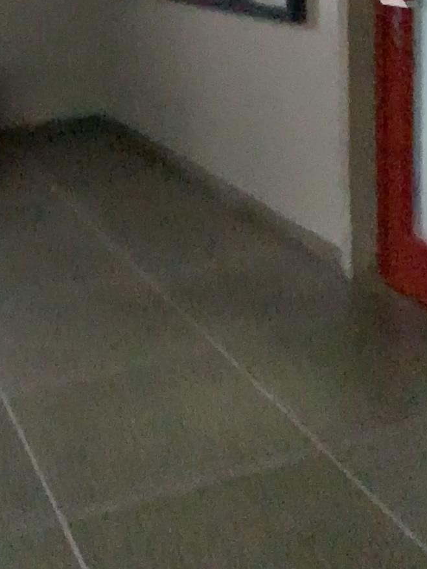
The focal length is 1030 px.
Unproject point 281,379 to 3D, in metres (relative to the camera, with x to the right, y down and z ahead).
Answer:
(0.20, 0.28, 3.09)

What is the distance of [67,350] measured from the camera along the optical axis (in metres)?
3.35

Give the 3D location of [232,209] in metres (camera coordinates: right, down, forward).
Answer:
(0.09, -0.34, 4.63)

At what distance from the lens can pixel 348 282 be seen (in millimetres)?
3752

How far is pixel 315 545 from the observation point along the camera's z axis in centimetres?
235

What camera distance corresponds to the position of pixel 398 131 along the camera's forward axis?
11.3 feet

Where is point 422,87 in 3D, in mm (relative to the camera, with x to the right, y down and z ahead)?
(661, -622, 3280)

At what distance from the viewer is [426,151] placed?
332 centimetres

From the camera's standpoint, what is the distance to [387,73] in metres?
3.39

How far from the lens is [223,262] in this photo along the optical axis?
13.3 feet

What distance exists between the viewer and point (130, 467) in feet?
8.73

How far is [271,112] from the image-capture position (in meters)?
4.14
